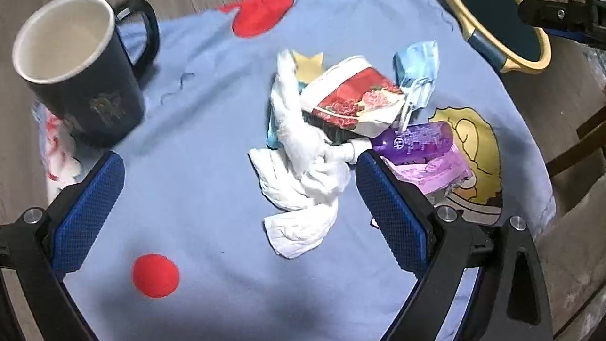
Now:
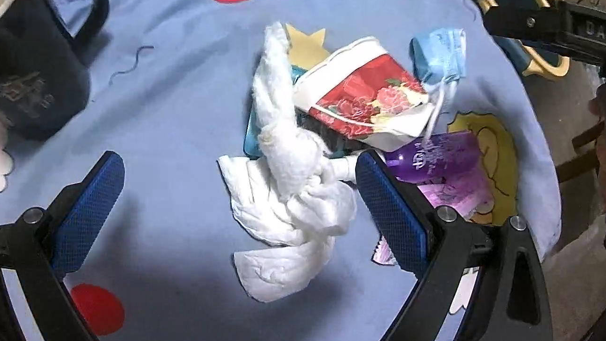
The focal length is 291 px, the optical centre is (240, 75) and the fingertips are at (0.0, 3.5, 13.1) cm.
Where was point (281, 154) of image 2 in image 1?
[293, 141]
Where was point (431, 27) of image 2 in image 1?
[409, 42]
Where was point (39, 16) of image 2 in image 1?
[120, 52]
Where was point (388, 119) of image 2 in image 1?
[369, 113]
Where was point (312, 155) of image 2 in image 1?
[316, 142]
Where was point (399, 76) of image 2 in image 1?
[380, 82]
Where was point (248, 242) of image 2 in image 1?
[274, 211]
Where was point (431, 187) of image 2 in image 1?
[414, 166]
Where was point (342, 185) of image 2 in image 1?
[339, 163]
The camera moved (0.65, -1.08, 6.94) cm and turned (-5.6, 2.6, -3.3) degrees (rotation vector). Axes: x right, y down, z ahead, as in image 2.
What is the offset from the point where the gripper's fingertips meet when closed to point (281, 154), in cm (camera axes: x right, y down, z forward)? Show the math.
In image 1: (293, 141)
Lens distortion: small
With the camera's turn undone = (293, 141) rotated by (5.6, -2.6, 3.3) degrees = (276, 114)
Disparity in y = 114 - 154 = -40 px
Pixels from centre = 114 - 75 = 39 px
Depth = (focal length · move down - pixels from centre · move ahead) / disparity = (291 · (-1.08) - 39 · 6.94) / (-40) = (-314.28 - 270.66) / (-40) = -584.94 / (-40) = 14.6 cm
Right of the camera = (x - centre x) · depth / focal length = (281 - 240) · 14.6 / 291 = 2.1 cm
Down from the camera = (y - centre y) · depth / focal length = (154 - 75) · 14.6 / 291 = 4.0 cm
Offset = (right, down, depth) - fingertips = (2.1, 4.0, 14.6) - (0.0, 3.5, 13.1) = (2.1, 0.5, 1.5) cm
Between the fingers? maybe
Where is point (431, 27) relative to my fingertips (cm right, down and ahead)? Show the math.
In image 1: (409, 42)
Lens distortion: too large to triangulate
Estimated depth ≈ 24.2 cm
Right of the camera ≈ 19.1 cm
Down from the camera ≈ -4.8 cm
Offset = (right, down, depth) - fingertips = (19.1, -4.8, 24.2) - (0.0, 3.5, 13.1) = (19.1, -8.3, 11.1) cm
Between the fingers? no
